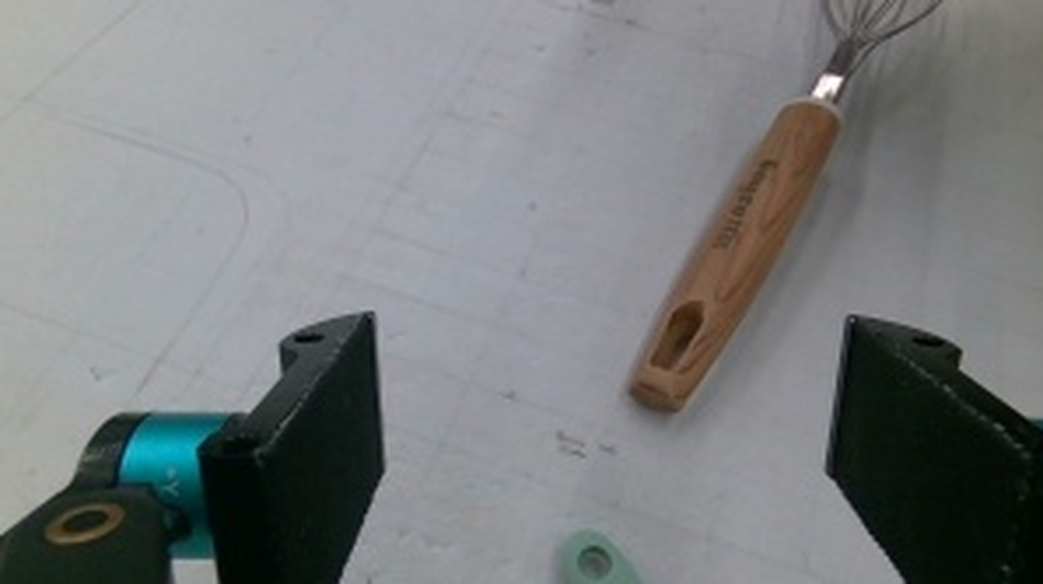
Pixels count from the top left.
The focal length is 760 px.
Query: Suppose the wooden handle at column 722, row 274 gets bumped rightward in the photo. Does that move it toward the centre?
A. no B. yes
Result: A. no
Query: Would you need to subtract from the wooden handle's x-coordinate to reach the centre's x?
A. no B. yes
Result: B. yes
